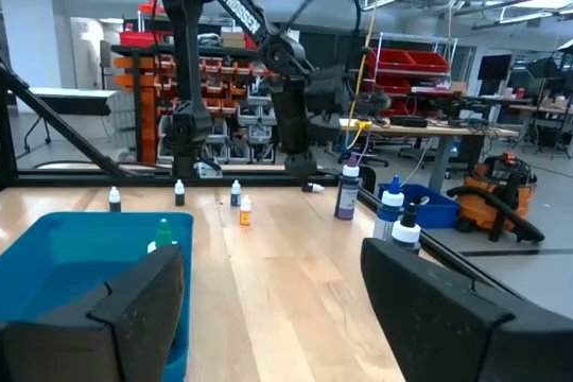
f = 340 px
Is the gripper going to be short of the small bottle seen at (x=405, y=233) even after moving 300 mm in the direction it points? Answer: Nope.
how far the blue tray seen at (x=77, y=247) from gripper fingers Answer: 400 mm.
Estimate how far the small bottle seen at (x=405, y=233) sits to the left or right of the gripper tips. Answer: Right: 168 mm.
